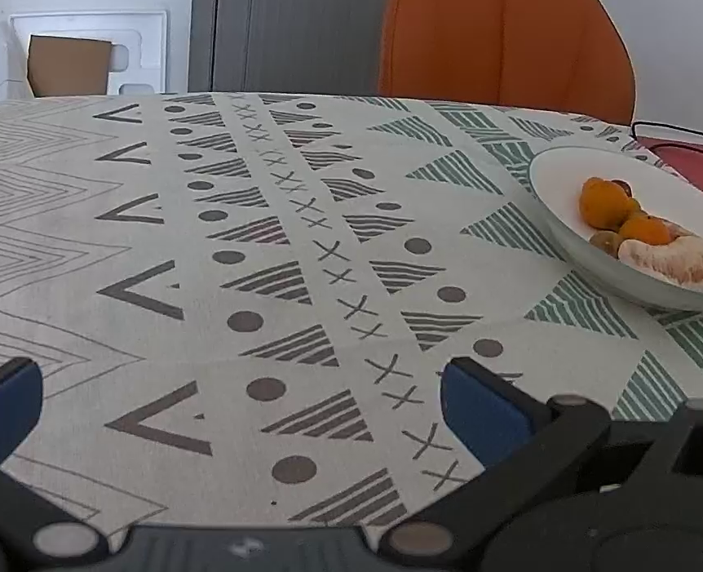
Taking depth into account, what's the distance between point x=117, y=272 and point x=132, y=491? I need it in millimetres. 140 millimetres
Taking depth into account, what's the distance between point x=289, y=56 and point x=512, y=205? I need it in millimetres. 1421 millimetres
Taking depth into account, what's the distance between point x=567, y=424 and point x=599, y=430? I need it in millimetres. 5 millimetres
How far from the camera would you say point x=261, y=183 is? I need it in millimetres. 423 millimetres
camera to point x=512, y=205 distance pls
I need it in millimetres. 458 millimetres
Seen from the camera, which is farther off, point x=599, y=430 or point x=132, y=491? Point x=132, y=491
